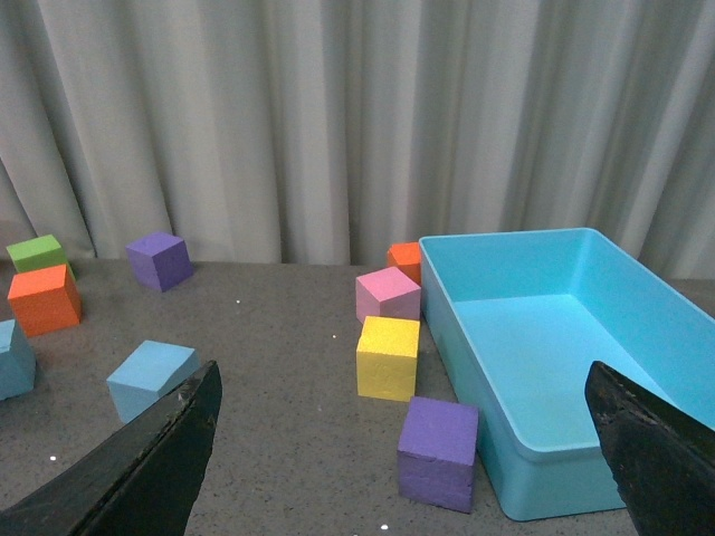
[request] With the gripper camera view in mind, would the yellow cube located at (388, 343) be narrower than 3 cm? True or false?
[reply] false
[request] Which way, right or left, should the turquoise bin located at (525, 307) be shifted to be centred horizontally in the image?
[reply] left
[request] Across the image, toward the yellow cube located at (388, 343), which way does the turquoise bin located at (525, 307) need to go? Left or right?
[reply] left
